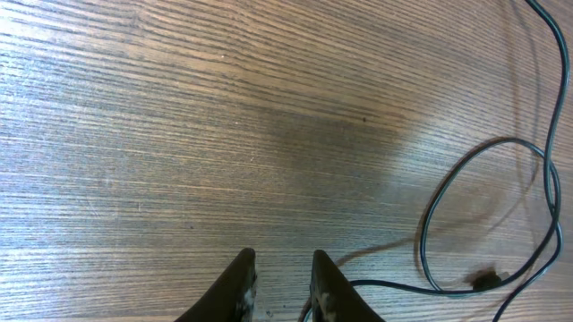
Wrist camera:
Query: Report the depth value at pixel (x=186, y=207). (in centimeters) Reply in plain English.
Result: The distance between the lens and pixel (x=186, y=207) is 14.7 cm.
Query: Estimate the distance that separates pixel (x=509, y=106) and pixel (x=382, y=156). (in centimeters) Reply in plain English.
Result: The segment joining pixel (x=509, y=106) and pixel (x=382, y=156) has a length of 11.3 cm.
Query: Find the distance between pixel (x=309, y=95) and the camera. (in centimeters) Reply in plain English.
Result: Pixel (x=309, y=95) sits 15.6 cm from the camera.
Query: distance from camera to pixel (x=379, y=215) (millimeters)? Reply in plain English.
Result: The distance between the lens and pixel (x=379, y=215) is 191 mm.
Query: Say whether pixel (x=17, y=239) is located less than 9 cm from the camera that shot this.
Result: no
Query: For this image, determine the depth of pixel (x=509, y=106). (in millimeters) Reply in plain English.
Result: From the lens, pixel (x=509, y=106) is about 210 mm away.
